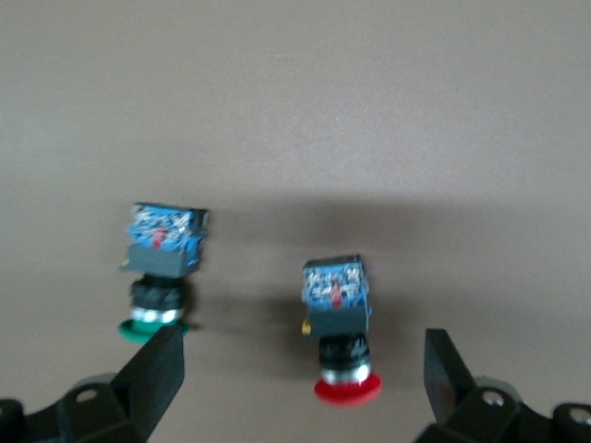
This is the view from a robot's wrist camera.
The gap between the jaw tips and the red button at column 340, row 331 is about 6.6 cm.
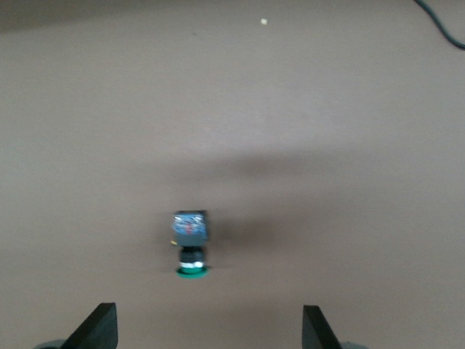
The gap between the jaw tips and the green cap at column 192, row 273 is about 22.1 cm.
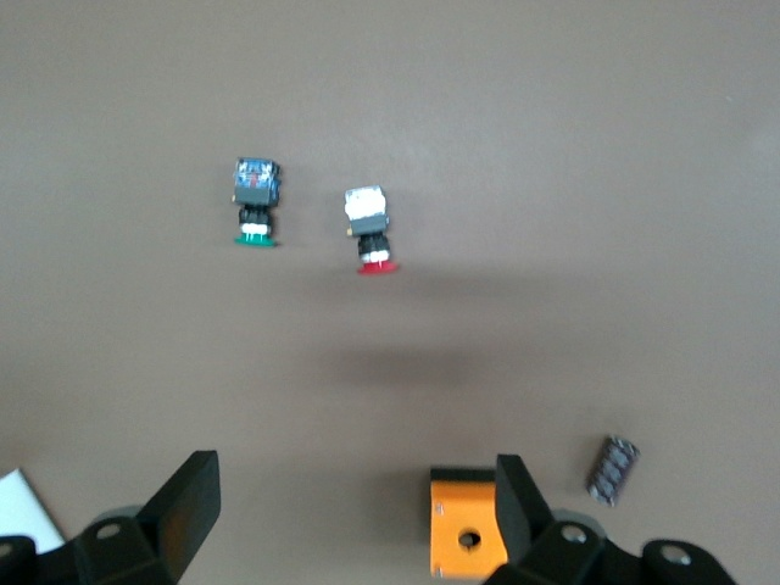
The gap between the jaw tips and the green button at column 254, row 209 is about 32.7 cm.
